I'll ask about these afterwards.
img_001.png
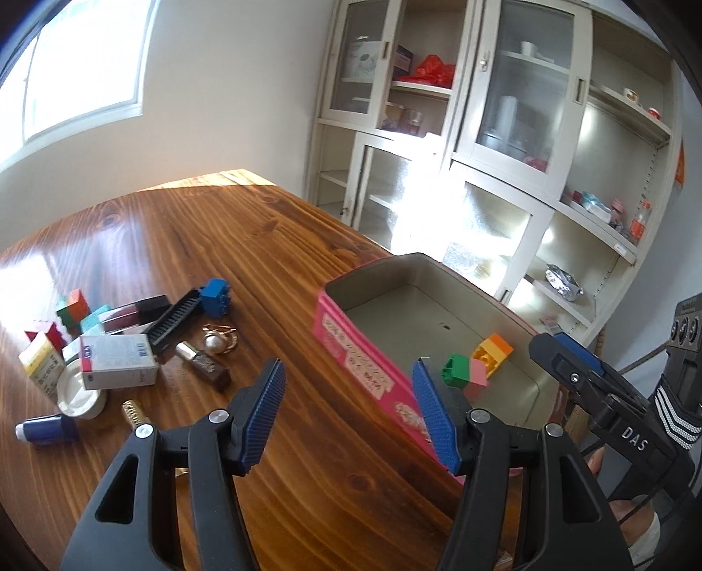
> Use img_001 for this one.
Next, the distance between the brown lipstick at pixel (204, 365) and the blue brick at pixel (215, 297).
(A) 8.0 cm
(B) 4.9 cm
(A) 8.0 cm
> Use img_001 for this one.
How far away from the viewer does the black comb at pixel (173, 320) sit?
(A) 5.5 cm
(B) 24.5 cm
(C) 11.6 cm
(B) 24.5 cm
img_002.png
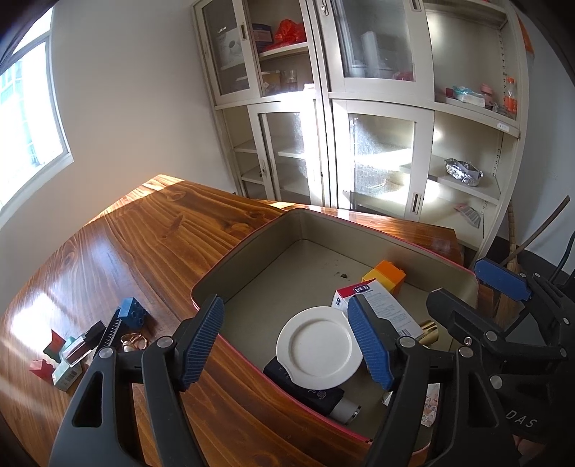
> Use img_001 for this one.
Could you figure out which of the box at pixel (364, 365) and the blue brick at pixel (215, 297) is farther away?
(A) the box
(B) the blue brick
(B) the blue brick
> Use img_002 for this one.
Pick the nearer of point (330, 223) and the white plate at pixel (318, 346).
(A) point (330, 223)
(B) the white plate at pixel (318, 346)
(B) the white plate at pixel (318, 346)
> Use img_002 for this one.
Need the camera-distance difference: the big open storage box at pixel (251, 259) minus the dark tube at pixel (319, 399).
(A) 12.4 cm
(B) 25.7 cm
(A) 12.4 cm
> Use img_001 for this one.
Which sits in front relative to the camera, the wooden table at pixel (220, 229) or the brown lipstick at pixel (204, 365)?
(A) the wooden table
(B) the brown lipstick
(B) the brown lipstick
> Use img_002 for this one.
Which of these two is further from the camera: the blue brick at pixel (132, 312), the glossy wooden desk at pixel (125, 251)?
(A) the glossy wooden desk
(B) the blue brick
(A) the glossy wooden desk
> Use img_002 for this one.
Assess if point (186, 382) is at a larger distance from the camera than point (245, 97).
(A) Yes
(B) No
(B) No
